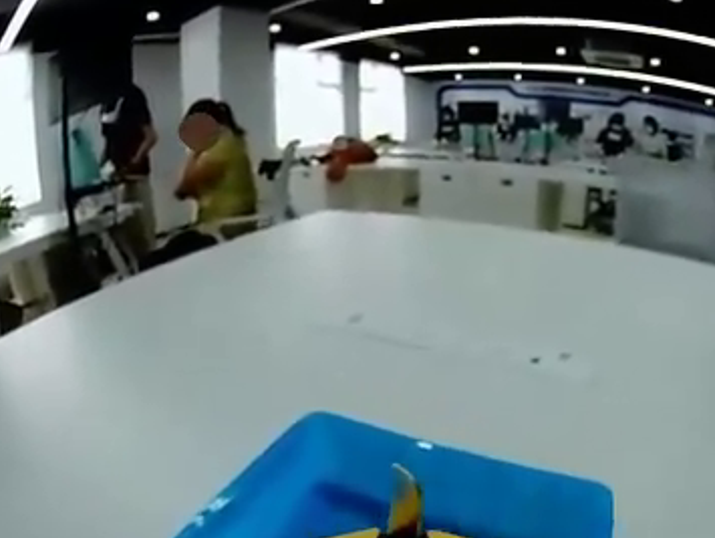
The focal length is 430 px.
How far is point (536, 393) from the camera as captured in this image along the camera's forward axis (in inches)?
12.39

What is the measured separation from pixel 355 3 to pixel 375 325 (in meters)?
4.757

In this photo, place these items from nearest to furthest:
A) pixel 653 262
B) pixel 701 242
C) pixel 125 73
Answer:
pixel 653 262 → pixel 701 242 → pixel 125 73

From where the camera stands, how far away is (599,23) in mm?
3344

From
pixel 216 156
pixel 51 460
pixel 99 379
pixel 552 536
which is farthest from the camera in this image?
pixel 216 156

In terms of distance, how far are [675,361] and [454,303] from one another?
0.879ft

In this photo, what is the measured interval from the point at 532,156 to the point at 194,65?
4033 millimetres

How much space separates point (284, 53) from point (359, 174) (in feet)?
9.231

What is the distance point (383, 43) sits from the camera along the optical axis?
5.337m

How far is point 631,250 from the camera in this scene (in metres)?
0.735

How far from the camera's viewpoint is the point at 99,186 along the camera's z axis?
149.4cm

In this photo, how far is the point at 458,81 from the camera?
5.370 metres

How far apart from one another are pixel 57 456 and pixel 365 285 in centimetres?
42.9

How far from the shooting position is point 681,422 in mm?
252

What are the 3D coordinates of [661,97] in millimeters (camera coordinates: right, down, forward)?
(3700, -2328, 4085)

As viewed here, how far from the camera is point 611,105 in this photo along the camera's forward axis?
4.481m

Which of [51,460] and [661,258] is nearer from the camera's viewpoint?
[51,460]

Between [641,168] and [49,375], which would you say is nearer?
[49,375]

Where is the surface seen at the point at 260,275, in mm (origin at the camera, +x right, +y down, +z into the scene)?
(-148, 7, 646)

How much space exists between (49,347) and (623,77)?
591.7 centimetres

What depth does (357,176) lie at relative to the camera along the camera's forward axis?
3.273m

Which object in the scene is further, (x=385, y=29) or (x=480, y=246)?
(x=385, y=29)

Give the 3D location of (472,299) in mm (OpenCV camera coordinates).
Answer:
(141, 36, 514)
